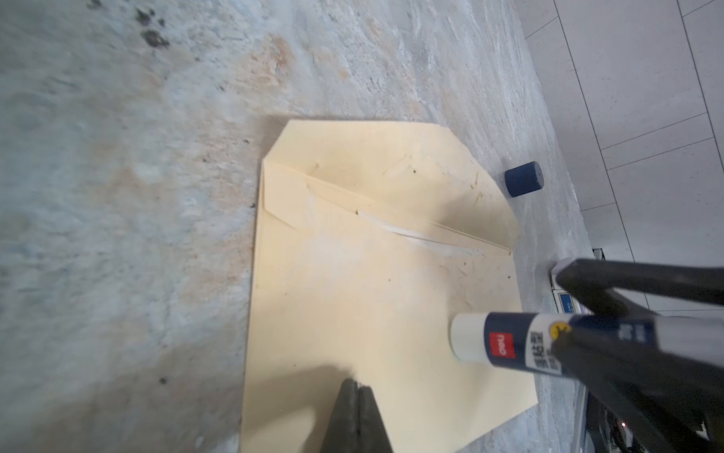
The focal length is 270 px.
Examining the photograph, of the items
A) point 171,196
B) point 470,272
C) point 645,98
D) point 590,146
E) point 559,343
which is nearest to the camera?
point 171,196

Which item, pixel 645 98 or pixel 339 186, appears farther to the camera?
pixel 645 98

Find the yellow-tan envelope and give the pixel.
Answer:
(351, 299)

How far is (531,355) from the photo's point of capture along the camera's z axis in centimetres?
11.8

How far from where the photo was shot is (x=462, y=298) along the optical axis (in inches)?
6.36

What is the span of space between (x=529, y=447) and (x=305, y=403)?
0.631 ft

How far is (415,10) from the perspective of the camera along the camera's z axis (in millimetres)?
211

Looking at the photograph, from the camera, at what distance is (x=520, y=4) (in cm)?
54.0

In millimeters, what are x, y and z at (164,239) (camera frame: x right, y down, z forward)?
(-54, 3, 70)

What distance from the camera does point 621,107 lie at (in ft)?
1.64

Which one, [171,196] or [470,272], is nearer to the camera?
[171,196]

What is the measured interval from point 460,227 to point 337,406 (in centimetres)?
13.1

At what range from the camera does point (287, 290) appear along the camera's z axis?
0.09m

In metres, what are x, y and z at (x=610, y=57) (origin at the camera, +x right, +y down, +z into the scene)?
(0.423, -0.268, 0.493)

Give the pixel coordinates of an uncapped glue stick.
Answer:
[497, 343]

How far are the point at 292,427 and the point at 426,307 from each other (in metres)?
0.08

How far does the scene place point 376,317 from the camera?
0.11 m

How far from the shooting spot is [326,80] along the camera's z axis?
0.13m
